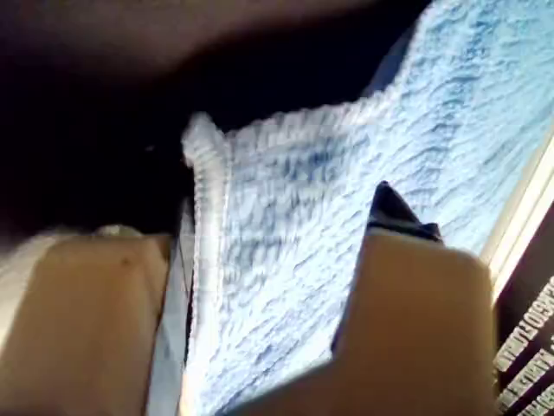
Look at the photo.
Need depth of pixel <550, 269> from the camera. From the viewpoint of this photo, pixel <550, 269> is 59.4 cm away.
